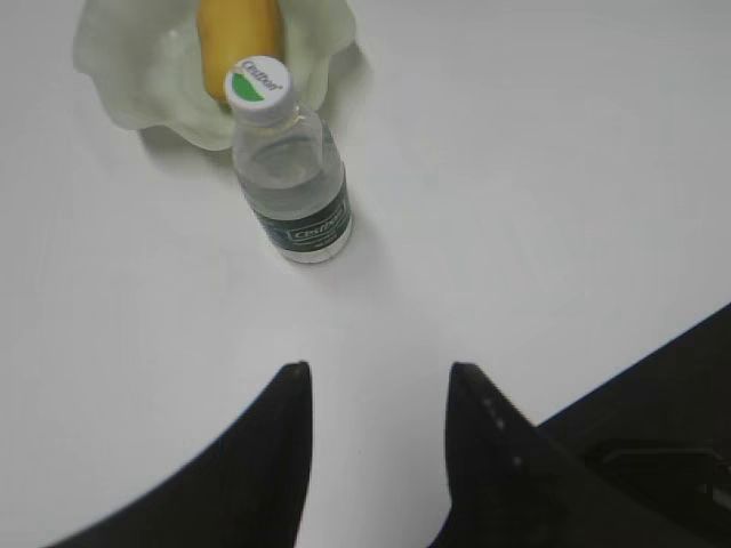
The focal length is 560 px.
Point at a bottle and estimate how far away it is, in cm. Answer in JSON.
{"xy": [288, 164], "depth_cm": 29.6}
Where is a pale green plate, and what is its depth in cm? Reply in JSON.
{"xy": [138, 48], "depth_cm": 46.8}
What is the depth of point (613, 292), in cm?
39.0
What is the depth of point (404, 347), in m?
0.381
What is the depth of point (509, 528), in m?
0.072
